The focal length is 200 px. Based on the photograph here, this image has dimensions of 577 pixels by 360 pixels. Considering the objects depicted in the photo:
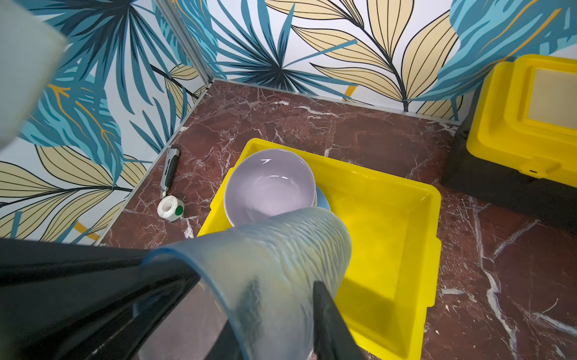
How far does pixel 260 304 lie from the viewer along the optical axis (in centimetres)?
7.8

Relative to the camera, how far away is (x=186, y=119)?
663 mm

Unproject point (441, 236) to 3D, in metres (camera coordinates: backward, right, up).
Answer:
(-0.382, 0.298, -0.107)

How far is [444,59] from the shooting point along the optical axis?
40.8 cm

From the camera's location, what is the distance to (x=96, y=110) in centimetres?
50.5

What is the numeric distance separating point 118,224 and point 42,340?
61.4 centimetres

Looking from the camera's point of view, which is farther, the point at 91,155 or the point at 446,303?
the point at 91,155

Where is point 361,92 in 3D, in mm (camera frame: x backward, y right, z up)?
(-549, 211, 212)

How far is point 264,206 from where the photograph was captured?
387mm

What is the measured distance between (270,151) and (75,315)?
323 millimetres

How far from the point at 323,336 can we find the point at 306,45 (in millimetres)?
568

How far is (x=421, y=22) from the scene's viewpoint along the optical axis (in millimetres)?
376

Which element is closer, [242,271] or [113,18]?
[242,271]

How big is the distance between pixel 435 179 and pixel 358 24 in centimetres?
34.5

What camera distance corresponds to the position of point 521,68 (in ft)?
0.967

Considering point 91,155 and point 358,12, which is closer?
point 358,12

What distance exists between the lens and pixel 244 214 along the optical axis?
35.9 centimetres

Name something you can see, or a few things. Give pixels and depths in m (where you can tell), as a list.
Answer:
- yellow plastic bin (390, 233): 0.396 m
- white tape roll (170, 207): 0.515 m
- lilac bowl (268, 187): 0.393 m
- utility knife (170, 168): 0.564 m
- clear ribbed tumbler (281, 249)
